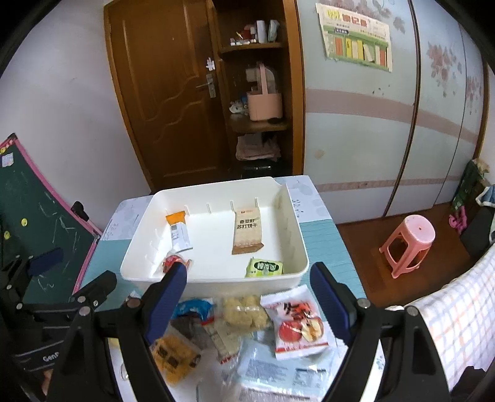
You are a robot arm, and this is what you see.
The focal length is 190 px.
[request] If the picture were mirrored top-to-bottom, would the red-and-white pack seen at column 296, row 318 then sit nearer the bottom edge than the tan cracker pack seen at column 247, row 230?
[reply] No
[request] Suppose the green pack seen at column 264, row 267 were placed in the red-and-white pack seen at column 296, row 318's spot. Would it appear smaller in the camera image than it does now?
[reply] No
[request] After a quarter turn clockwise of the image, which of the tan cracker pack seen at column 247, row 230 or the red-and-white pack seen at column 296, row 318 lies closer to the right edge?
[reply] The tan cracker pack
